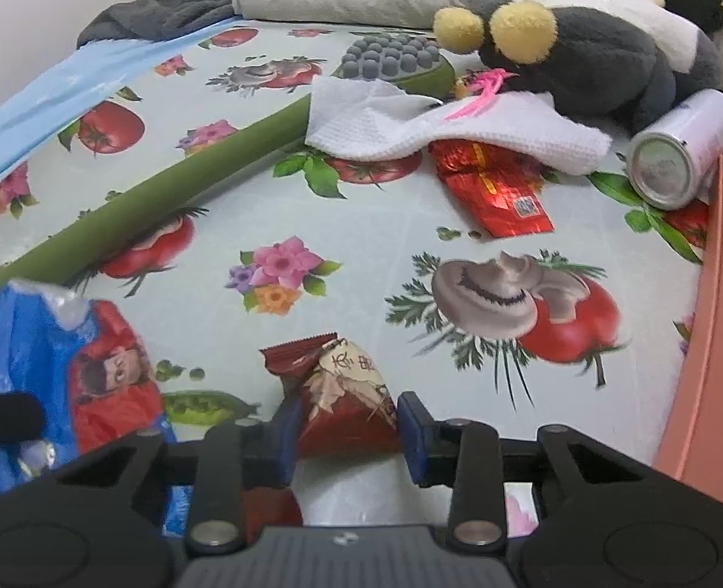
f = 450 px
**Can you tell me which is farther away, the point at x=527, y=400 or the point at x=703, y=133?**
The point at x=703, y=133.

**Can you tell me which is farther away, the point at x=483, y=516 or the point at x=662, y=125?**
The point at x=662, y=125.

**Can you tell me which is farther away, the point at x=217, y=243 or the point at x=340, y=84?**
The point at x=340, y=84.

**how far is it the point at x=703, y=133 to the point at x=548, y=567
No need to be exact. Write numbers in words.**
Thirty-five centimetres.

